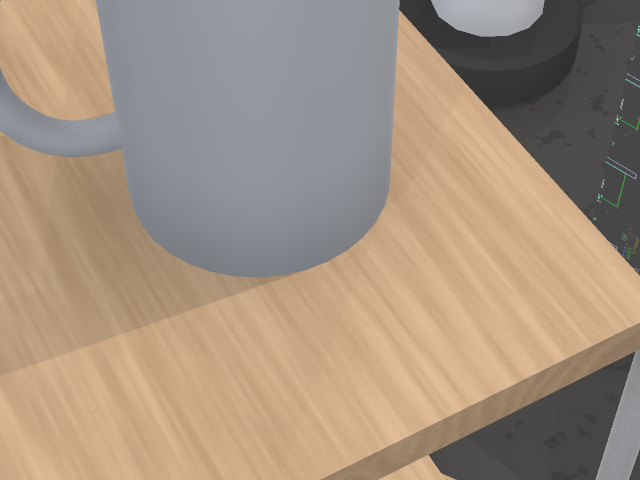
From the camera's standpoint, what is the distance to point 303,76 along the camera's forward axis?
11.99 inches

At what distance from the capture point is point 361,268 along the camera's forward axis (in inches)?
14.17

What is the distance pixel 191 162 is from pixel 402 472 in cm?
27.7

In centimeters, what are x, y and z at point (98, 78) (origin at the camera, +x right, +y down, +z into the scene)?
(-6.9, -5.0, 40.9)

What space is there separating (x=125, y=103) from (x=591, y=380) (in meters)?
0.350

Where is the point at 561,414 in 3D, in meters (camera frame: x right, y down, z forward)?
(0.111, 0.080, 0.604)

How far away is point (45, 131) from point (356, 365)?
0.337 feet

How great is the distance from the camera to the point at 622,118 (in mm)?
562

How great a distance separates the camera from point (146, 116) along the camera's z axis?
0.324m

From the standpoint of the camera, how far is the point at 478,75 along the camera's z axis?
2.329 ft

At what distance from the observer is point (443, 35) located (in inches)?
28.29

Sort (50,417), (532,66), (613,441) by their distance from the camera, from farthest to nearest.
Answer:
(532,66) → (613,441) → (50,417)

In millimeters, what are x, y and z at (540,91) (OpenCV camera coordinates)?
(122, -82, 729)

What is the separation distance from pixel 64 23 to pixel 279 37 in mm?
153

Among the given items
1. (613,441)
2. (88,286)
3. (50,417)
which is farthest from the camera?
(613,441)

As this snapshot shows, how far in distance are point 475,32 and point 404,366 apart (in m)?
0.410

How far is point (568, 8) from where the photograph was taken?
73.2 centimetres

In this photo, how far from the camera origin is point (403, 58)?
1.358 ft

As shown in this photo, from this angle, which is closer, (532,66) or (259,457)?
(259,457)

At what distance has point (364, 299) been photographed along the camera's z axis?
35.3cm

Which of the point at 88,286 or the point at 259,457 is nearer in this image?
the point at 259,457

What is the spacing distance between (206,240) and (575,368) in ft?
0.339

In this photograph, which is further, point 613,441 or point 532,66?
point 532,66
